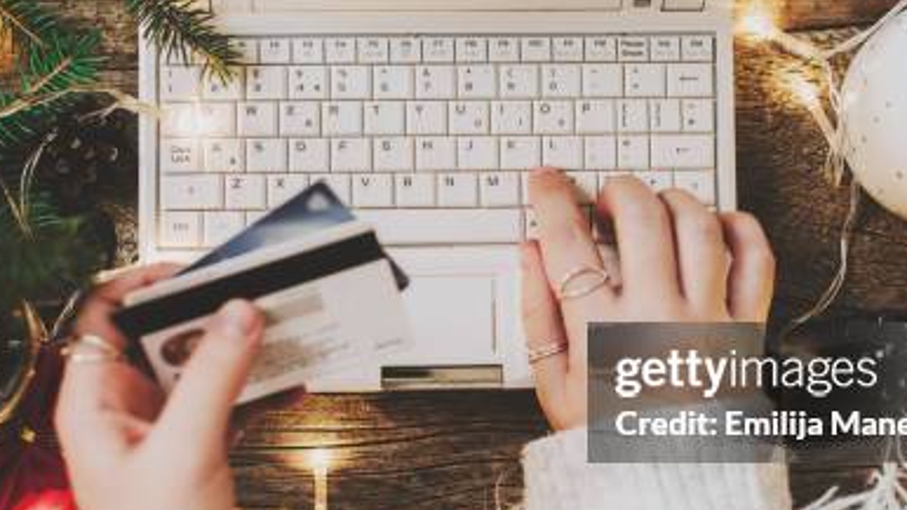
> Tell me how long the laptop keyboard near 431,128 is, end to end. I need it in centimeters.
20.2 centimeters.
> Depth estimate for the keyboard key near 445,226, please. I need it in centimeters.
59.9 centimeters.
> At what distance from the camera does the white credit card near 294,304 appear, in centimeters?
50.4 centimeters.
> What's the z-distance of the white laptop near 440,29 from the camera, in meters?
0.604 meters.
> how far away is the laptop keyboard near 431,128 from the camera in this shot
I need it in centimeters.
60.1 centimeters.
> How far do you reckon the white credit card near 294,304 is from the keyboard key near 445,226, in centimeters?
10.8 centimeters.
